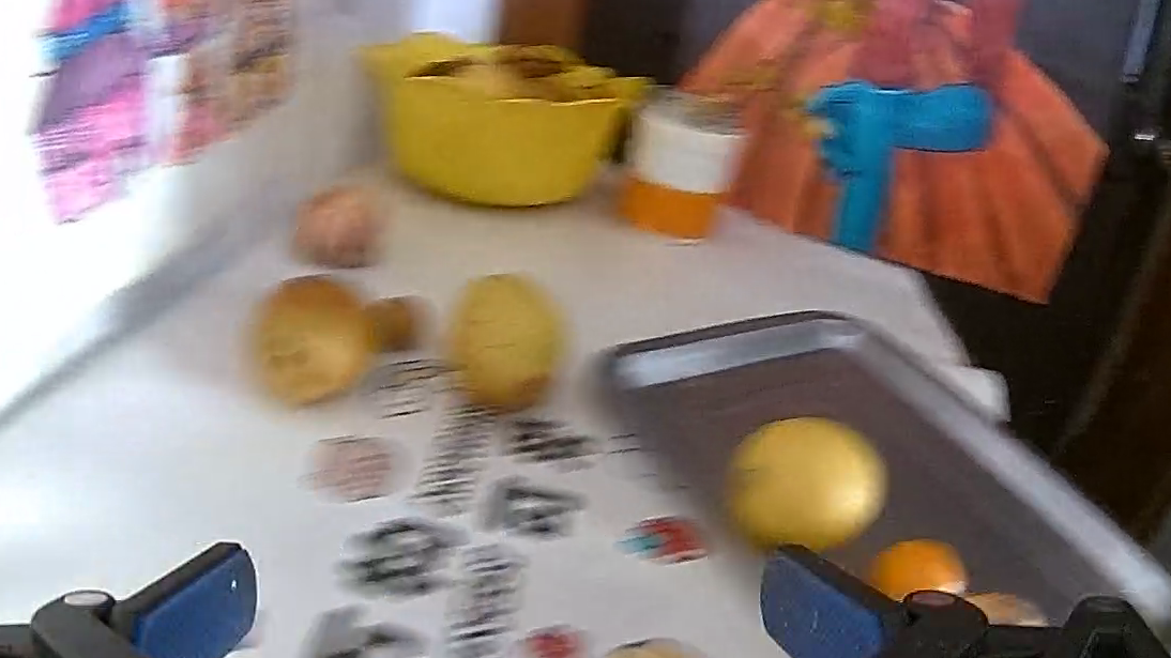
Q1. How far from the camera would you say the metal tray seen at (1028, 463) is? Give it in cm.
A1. ~34.6 cm

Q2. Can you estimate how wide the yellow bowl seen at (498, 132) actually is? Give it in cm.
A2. ~17.5 cm

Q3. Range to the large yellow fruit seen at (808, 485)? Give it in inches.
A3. ~10.9 in

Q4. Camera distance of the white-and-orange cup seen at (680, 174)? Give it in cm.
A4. ~55.2 cm

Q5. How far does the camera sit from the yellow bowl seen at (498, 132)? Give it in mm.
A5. ~511 mm

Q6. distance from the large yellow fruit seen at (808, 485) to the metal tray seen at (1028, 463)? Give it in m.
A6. ~0.173 m

